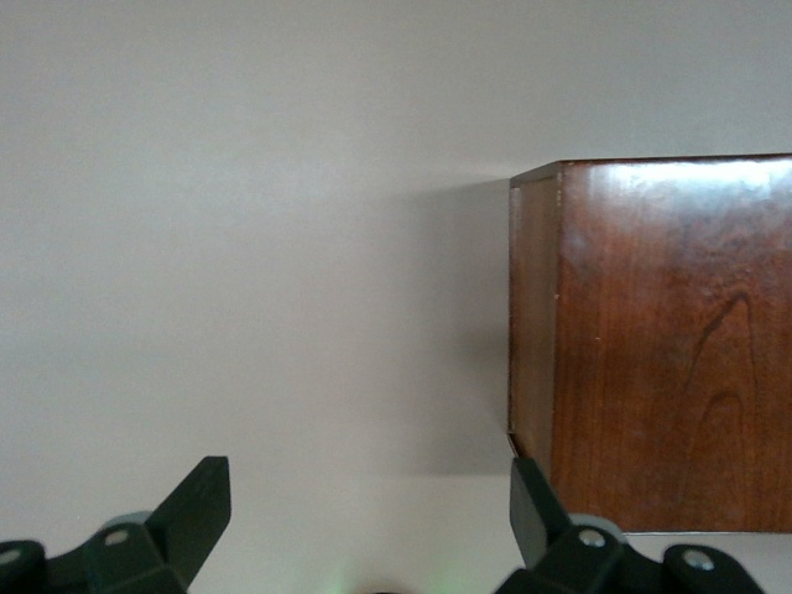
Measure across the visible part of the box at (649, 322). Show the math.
Physical size ≈ 33.7 cm
Endpoints: (649, 160), (649, 530)
Apparent size = 530 − 160 = 370 px
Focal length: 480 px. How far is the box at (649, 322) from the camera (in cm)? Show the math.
Depth = focal length × physical size / apparent size = 480 × 33.7 / 370 = 43.7 cm
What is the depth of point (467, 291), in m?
0.627
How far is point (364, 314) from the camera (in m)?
0.637
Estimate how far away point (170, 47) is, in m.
0.584
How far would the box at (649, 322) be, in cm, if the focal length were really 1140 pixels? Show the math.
Depth = focal length × physical size / apparent size = 1140 × 33.7 / 370 = 103.8 cm
